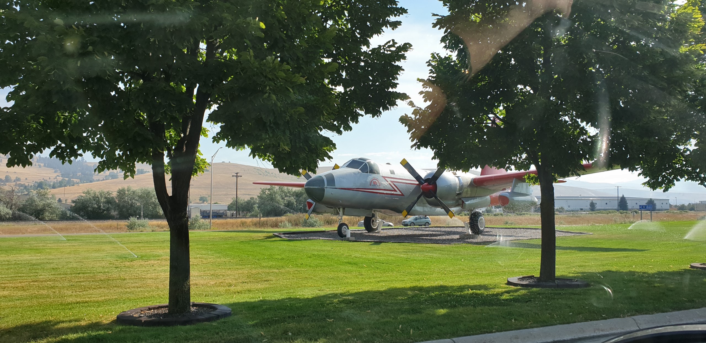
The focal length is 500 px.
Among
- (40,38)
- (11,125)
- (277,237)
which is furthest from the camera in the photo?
(277,237)

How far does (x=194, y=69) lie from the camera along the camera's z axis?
632 centimetres

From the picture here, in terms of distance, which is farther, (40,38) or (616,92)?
(616,92)

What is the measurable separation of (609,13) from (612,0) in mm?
322

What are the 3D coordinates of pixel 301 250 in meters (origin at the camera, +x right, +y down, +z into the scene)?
(-2.15, 3.32, 21.08)

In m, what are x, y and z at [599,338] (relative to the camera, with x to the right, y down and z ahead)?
(3.24, 2.19, 6.59)

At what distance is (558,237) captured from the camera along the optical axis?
31109 millimetres

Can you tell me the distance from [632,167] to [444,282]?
16.0ft

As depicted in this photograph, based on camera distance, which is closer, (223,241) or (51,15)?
(51,15)

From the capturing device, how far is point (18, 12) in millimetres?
5641

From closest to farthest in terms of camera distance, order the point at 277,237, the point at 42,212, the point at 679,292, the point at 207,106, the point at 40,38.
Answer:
the point at 40,38
the point at 207,106
the point at 679,292
the point at 277,237
the point at 42,212

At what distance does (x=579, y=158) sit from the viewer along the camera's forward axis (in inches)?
390

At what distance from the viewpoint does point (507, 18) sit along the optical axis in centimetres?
1022

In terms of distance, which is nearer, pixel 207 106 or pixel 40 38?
pixel 40 38

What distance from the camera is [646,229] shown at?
3872cm

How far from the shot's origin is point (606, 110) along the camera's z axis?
942cm

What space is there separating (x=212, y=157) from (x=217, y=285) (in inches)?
485

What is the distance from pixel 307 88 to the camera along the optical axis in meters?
7.00

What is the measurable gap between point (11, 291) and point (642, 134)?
13.9 m

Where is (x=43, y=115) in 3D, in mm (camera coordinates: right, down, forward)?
(-3814, -696, 6188)

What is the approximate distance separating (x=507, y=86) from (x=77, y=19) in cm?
783

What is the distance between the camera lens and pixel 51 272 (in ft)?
47.4

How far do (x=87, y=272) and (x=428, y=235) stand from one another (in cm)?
2159
